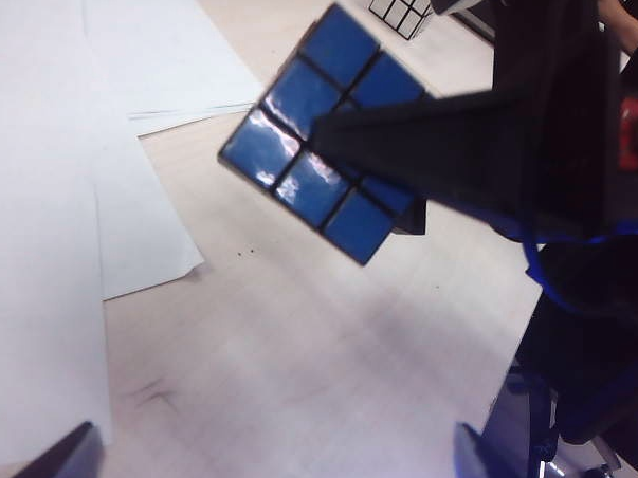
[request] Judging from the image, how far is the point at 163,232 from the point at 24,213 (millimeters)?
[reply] 62 millimeters
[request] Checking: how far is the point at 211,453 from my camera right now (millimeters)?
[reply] 202 millimeters
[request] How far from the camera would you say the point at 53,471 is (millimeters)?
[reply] 79 millimeters
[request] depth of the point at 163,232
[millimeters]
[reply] 253 millimeters
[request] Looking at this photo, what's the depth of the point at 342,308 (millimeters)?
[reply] 276 millimeters
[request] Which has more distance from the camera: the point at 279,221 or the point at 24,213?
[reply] the point at 279,221
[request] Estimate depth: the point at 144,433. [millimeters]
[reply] 196 millimeters
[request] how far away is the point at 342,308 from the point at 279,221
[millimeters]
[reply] 65 millimeters
